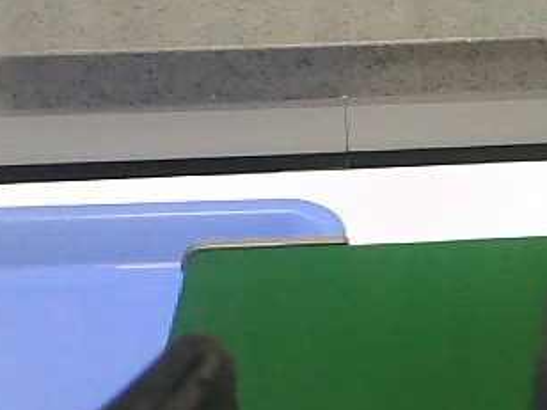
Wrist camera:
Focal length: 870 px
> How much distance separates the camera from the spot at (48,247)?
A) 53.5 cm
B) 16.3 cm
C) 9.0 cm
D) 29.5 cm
A
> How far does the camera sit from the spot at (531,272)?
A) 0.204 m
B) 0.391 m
B
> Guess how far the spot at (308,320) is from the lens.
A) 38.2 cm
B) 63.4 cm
A
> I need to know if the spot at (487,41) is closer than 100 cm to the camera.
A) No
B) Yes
B
